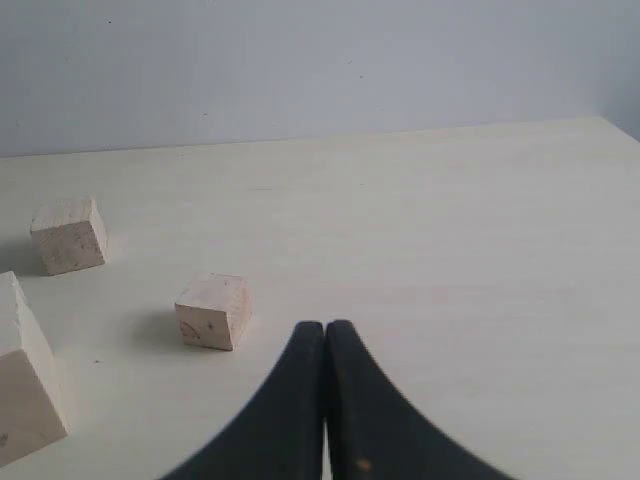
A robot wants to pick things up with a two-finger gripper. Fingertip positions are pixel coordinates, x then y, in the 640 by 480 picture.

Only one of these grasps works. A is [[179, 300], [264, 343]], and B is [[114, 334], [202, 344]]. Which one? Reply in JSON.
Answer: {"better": "A", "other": "finger_hits_object"}

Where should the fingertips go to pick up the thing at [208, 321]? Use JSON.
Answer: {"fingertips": [[167, 327], [256, 337]]}

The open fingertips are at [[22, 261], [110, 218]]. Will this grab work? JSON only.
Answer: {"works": true}

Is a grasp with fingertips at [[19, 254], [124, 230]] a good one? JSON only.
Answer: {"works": true}

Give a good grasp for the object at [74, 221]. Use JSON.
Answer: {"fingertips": [[31, 247], [114, 230]]}

